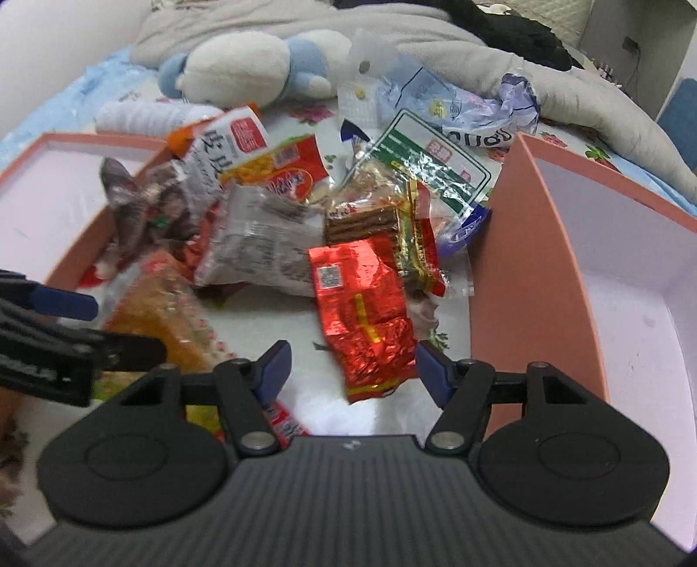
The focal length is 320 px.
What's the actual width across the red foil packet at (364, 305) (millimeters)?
55 millimeters.
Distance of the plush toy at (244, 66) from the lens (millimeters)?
282 millimeters.
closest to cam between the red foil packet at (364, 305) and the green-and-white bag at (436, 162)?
The red foil packet.
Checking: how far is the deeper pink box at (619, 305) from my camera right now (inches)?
9.9 inches.
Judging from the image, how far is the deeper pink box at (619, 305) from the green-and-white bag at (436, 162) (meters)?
0.243 meters.
